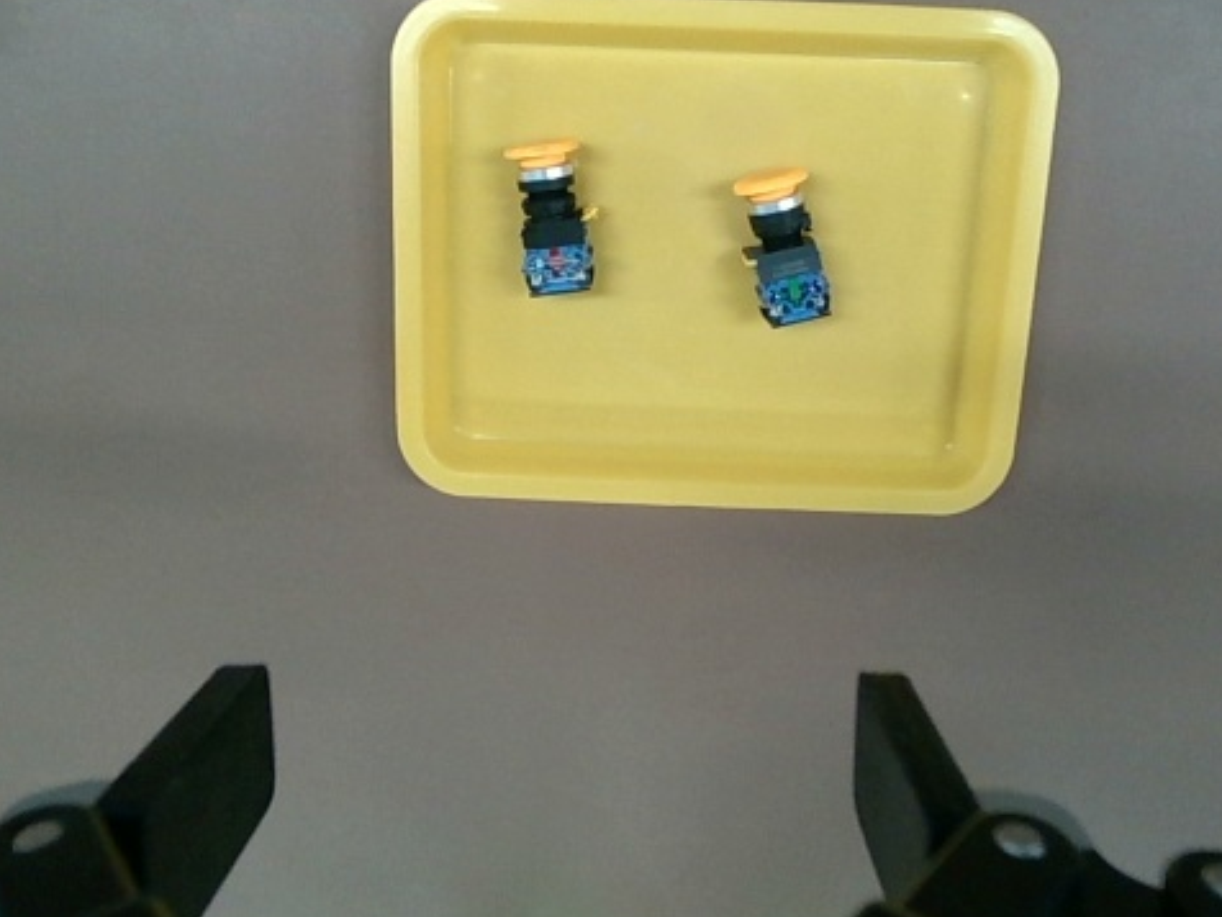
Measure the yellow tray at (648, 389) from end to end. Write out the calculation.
Physical size ≈ 33.2 cm
Opposite edges: (397, 240), (1035, 264)
Size in pixels = √((1035 − 397)² + (264 − 240)²) = 638 px
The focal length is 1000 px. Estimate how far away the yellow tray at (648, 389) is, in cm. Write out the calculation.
Distance from the camera = focal length × physical size / size in pixels = 1000 × 33.2 / 638 = 52.0 cm
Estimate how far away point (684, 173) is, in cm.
53.2
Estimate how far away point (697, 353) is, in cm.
55.3
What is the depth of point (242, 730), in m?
0.139
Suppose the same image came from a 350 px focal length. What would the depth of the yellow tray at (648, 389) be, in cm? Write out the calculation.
Distance from the camera = focal length × physical size / size in pixels = 350 × 33.2 / 638 = 18.2 cm
